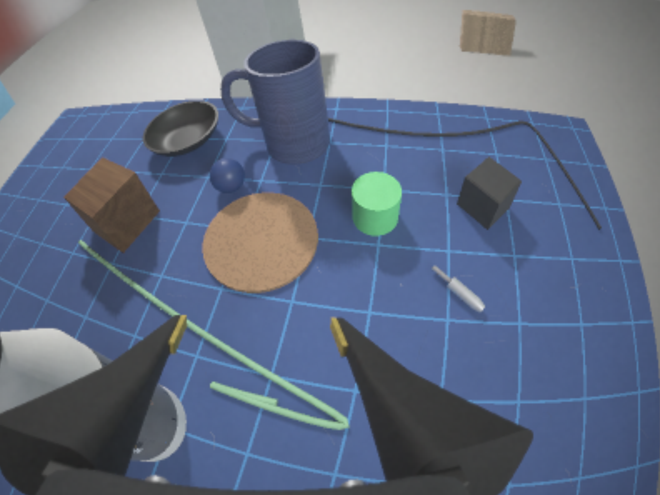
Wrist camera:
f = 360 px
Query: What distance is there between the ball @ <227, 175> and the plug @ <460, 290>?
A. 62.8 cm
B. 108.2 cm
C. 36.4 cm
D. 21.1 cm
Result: D. 21.1 cm
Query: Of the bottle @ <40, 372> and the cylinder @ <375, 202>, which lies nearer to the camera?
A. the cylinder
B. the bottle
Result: B. the bottle
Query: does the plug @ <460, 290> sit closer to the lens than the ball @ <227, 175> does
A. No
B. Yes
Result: B. Yes
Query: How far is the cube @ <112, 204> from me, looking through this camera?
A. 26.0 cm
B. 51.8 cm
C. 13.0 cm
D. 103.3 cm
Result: A. 26.0 cm
